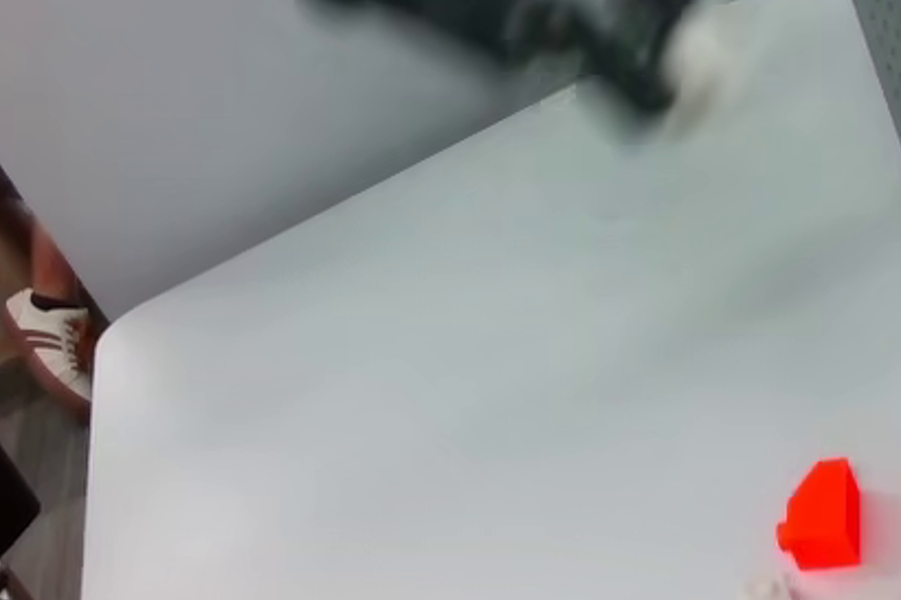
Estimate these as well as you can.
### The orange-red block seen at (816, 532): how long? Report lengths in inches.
1.3 inches

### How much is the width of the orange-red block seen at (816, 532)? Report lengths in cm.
2.1 centimetres

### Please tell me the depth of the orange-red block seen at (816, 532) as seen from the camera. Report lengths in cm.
39.8 centimetres

